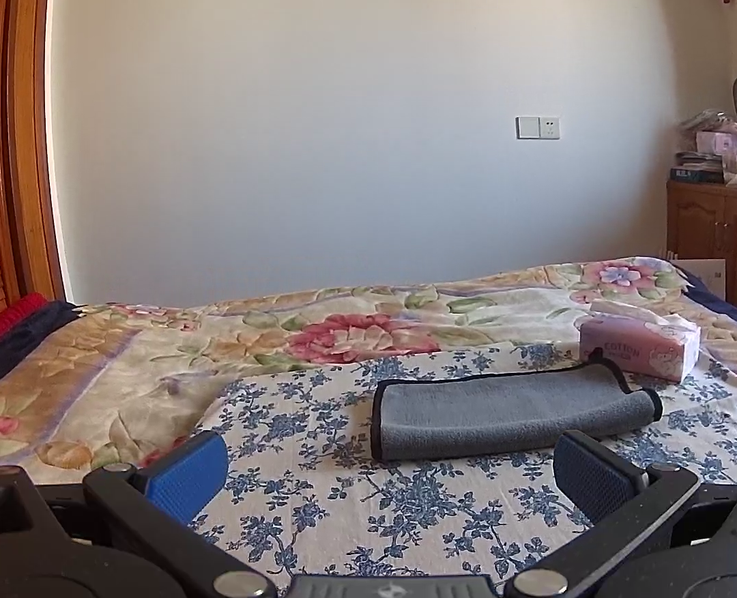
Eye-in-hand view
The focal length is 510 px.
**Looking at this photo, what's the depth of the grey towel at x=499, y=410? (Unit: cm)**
50.1 cm

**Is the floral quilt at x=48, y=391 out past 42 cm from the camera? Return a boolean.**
True

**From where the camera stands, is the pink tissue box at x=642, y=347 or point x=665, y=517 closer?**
Point x=665, y=517

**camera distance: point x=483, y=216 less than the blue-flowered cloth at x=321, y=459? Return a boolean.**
False

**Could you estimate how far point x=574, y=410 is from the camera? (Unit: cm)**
47.2 cm

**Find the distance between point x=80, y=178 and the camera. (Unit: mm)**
1693 mm

